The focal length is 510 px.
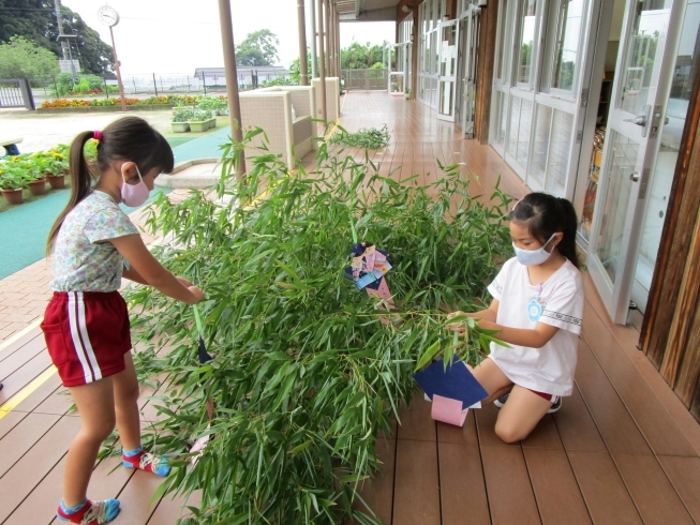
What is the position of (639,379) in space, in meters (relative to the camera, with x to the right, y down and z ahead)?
(1.19, 0.48, 2.09)

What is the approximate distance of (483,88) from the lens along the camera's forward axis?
24.1ft

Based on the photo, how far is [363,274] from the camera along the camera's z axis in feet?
6.10

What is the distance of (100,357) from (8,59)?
1935 cm

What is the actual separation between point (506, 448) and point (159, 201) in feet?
6.49

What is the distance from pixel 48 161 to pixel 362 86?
2162 cm

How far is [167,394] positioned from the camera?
2076 mm

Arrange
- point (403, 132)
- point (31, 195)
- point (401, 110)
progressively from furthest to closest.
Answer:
point (401, 110)
point (403, 132)
point (31, 195)

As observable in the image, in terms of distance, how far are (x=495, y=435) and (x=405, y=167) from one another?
15.3ft

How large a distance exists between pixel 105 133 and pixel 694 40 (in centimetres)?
227

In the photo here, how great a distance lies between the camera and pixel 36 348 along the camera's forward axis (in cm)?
256

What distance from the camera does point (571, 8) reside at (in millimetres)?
4121

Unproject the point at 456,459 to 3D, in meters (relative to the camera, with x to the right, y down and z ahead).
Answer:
(0.36, 0.66, 1.71)

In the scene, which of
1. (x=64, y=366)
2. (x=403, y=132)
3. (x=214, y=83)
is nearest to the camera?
(x=64, y=366)

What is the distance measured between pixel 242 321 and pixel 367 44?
33825 millimetres

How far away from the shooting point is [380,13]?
939 inches

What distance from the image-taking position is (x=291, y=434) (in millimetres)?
1443

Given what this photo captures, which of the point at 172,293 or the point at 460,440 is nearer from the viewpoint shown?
the point at 172,293

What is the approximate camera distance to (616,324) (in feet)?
8.30

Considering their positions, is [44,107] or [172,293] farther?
[44,107]

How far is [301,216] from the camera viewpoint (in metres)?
2.29

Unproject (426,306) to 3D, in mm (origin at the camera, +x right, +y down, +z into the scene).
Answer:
(343, 200, 2293)

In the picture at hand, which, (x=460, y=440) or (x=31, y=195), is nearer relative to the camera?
(x=460, y=440)
